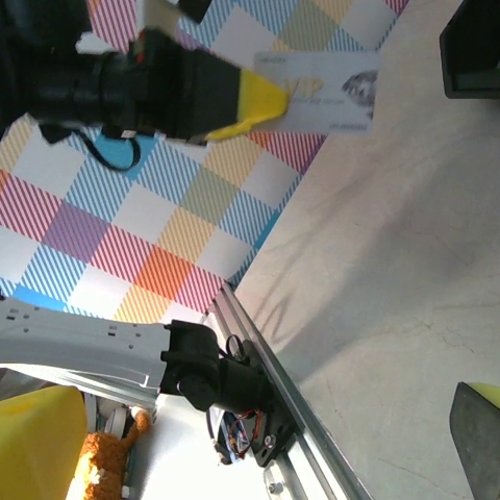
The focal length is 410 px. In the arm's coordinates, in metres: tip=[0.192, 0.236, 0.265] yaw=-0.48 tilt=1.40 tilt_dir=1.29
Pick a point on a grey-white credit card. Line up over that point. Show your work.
Grey-white credit card: pixel (330, 85)
Going straight down, the gripper lands: right of the image
Offset right in the image ≈ 0.020 m (as if seen from straight overhead; perspective puts the point's pixel left of the landing spot)
Offset up in the image ≈ 0.235 m
Image right, in the arm's axes = (cos(yaw), sin(yaw)) = (cos(-0.48), sin(-0.48)) = (0.887, -0.462)
Image up, in the arm's axes = (-sin(yaw), cos(yaw)) = (0.462, 0.887)
Move = offset right × image right + offset up × image up = 0.020 × (0.887, -0.462) + 0.235 × (0.462, 0.887) = (0.126, 0.199) m
Goal = tip + move = (0.192, 0.236) + (0.126, 0.199) = (0.318, 0.435) m
Distance to move = √(0.126² + 0.199²) = 0.236 m
Already lined up (within 0.02 m)? 0.236 ≥ 0.02, so no
